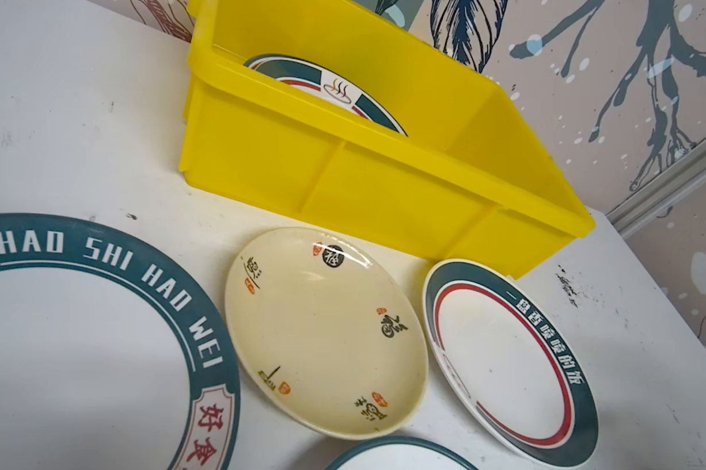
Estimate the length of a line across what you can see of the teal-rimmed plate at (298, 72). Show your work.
Real span ≈ 15.4 cm
Edges: (258, 55), (387, 111)
Span in pixels = √((387 - 258)² + (111 - 55)²) = 141 px
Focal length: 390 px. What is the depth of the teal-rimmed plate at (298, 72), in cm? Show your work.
Distance = focal length · real span / span in pixels = 390 · 15.4 / 141 = 42.6 cm
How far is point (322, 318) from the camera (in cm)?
28.0
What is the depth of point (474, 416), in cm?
29.5
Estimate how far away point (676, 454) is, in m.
0.384
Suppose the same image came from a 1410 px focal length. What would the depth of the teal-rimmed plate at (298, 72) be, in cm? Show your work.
Distance = focal length · real span / span in pixels = 1410 · 15.4 / 141 = 154.0 cm
